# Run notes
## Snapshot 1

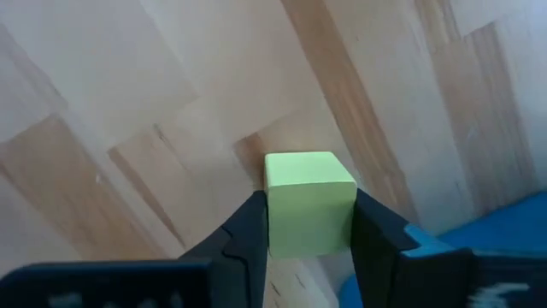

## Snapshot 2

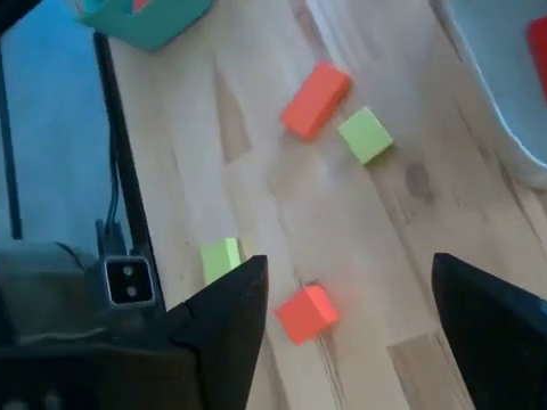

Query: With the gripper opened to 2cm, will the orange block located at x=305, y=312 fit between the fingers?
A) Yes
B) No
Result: B)
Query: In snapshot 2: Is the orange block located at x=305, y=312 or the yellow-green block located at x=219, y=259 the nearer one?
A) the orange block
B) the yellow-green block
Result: A)
